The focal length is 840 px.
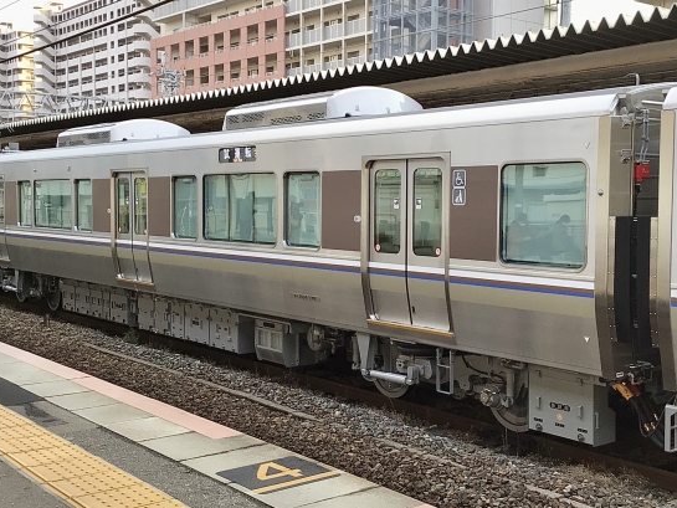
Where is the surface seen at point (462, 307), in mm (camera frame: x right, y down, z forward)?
(1077, 463, 7249)

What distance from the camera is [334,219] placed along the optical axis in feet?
27.8

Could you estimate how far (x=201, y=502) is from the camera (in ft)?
17.5

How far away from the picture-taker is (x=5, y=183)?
51.7 feet

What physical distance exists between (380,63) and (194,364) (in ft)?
15.5

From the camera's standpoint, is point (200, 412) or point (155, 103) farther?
point (155, 103)

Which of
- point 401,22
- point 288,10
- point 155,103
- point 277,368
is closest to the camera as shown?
point 277,368

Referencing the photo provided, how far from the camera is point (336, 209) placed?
27.7ft

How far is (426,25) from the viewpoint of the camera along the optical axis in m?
49.0

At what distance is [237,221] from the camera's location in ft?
32.6

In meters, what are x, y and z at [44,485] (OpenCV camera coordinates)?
(-1.93, 1.52, 5.48)

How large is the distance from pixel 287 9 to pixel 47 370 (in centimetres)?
5221

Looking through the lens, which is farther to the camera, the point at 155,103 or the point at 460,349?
the point at 155,103

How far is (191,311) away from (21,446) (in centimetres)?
541

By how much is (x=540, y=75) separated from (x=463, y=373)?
4373mm

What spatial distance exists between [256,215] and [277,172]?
2.18 feet

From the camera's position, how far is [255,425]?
7944mm

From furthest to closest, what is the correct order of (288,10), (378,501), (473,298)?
(288,10), (473,298), (378,501)

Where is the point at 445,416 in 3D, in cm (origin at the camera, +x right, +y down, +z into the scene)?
(105, 160, 823)

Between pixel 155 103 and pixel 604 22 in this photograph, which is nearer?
pixel 604 22

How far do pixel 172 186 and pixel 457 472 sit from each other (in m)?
6.14

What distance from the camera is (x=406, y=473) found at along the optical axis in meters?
6.32

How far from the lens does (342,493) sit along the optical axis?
5555 millimetres
